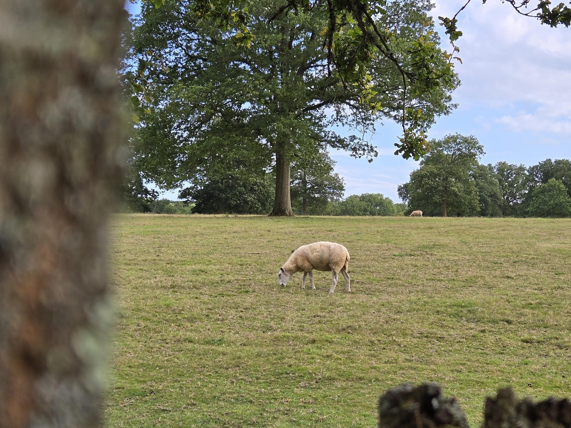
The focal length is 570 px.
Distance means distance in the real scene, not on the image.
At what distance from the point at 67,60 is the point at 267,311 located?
1216 centimetres

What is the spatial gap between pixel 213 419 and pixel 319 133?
28.9m

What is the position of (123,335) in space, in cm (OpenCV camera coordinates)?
(-311, 233, 1094)

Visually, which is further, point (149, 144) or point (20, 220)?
point (149, 144)

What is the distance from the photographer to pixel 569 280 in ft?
50.5

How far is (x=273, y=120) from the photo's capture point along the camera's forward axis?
105ft

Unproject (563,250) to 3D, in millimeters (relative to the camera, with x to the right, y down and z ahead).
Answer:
(9883, 1291, 19773)

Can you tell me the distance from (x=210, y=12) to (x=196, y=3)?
0.19 meters

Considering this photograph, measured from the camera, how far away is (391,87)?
3326 cm

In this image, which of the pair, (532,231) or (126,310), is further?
(532,231)

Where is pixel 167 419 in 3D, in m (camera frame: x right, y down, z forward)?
(-1.45, 2.54, 6.99)

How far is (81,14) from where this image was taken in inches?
29.3

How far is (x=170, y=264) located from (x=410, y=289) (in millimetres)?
7408

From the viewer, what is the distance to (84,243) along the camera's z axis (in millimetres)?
760

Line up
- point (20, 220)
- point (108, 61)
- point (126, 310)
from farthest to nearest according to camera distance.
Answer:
point (126, 310) → point (108, 61) → point (20, 220)

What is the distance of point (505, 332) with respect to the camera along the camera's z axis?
11.1 m

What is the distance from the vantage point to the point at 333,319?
1195 centimetres

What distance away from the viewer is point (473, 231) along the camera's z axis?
25.4 meters

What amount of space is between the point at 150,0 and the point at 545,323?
979 cm

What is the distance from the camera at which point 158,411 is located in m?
7.32

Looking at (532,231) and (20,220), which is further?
(532,231)

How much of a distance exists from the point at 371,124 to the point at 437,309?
2175cm

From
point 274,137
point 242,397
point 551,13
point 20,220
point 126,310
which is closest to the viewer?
point 20,220
